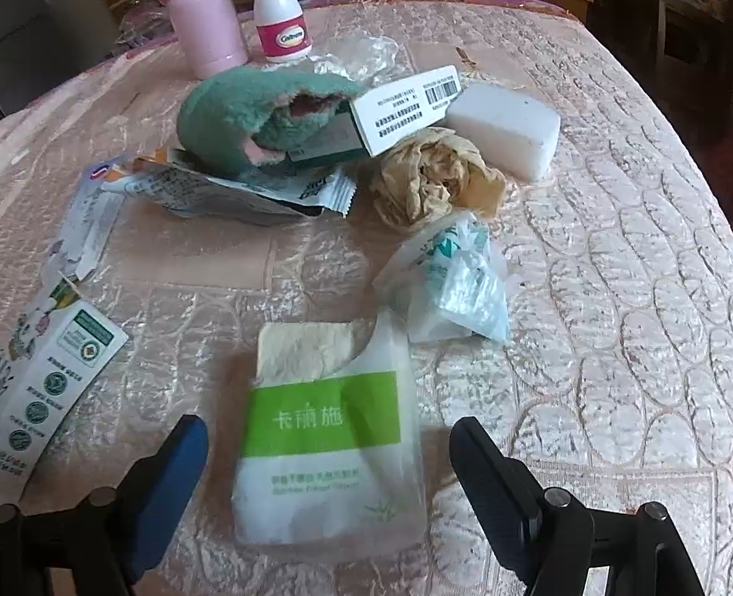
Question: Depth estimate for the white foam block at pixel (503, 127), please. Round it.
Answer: Roughly 17 cm.

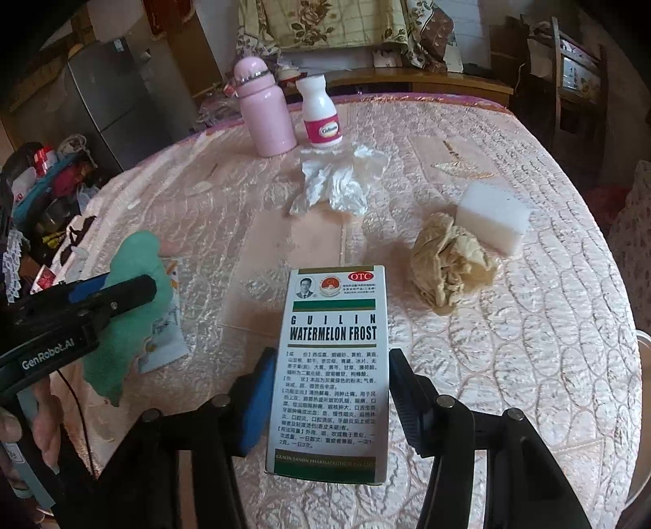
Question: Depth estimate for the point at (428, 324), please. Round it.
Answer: Roughly 15 cm.

